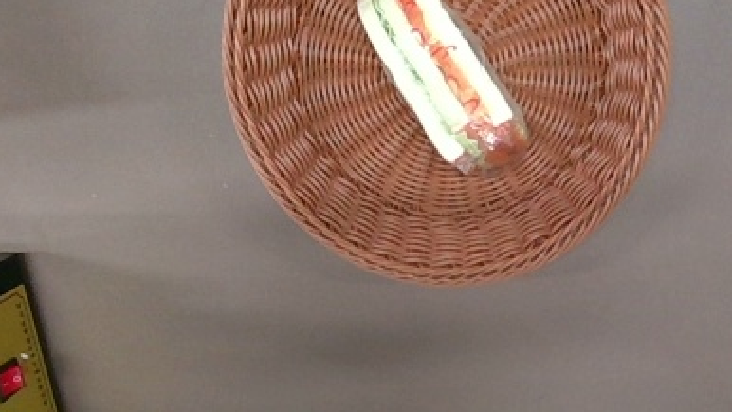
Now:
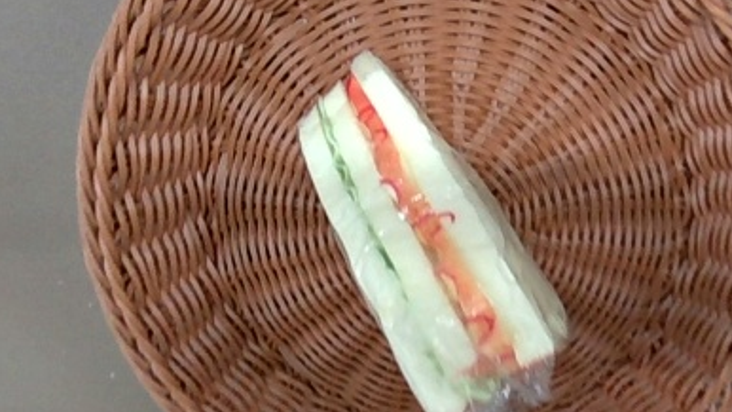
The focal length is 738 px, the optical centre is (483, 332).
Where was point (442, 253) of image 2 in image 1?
[449, 67]
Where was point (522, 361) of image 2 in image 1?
[495, 123]
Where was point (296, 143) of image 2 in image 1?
[355, 16]
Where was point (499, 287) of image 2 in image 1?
[483, 85]
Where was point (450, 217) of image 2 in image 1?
[453, 48]
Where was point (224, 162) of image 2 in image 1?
[306, 32]
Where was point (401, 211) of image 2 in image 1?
[424, 47]
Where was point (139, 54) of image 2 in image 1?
out of view
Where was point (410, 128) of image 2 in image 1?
out of view
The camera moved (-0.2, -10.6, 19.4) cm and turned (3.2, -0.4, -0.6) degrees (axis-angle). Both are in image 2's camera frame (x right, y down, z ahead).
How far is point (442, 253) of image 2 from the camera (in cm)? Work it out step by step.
In image 1: (449, 67)
Lens distortion: small
Without the rotation = (449, 67) rotated by (-3.2, 0.4, 0.6) degrees = (457, 112)
Shift in y = 112 − 253 = -141 px
Pixels from centre = 112 − 332 = -220 px
Depth = (focal length × move down − pixels from centre × move ahead) / shift = (738 × (-10.6) − (-220) × 19.4) / (-141) = (-7822.8 − (-4268)) / (-141) = -3554.8 / (-141) = 25.2 cm
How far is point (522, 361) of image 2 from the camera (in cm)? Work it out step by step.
In image 1: (495, 123)
Lens distortion: small
Without the rotation = (495, 123) rotated by (-3.2, 0.4, 0.6) degrees = (502, 167)
Shift in y = 167 − 361 = -194 px
Pixels from centre = 167 − 332 = -165 px
Depth = (focal length × move down − pixels from centre × move ahead) / shift = (738 × (-10.6) − (-165) × 19.4) / (-194) = (-7822.8 − (-3201)) / (-194) = -4621.8 / (-194) = 23.8 cm
